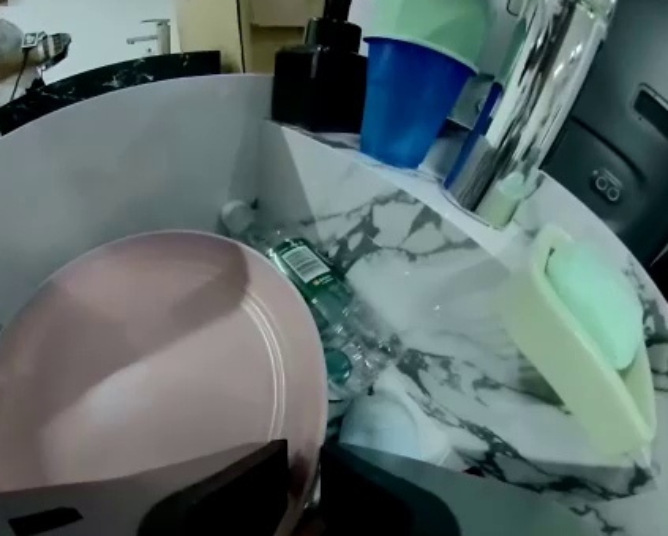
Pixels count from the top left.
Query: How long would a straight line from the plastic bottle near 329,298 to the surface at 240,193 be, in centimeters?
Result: About 17.2 cm apart.
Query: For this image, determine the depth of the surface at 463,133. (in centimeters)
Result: The camera is 16.8 cm from the surface at 463,133.
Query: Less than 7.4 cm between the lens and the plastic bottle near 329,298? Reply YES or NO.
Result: NO
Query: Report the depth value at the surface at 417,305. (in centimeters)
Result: Depth: 15.3 cm.
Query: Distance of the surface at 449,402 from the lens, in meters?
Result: Its depth is about 0.148 m.
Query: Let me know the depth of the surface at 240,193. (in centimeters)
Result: Somewhere near 25.4 cm.
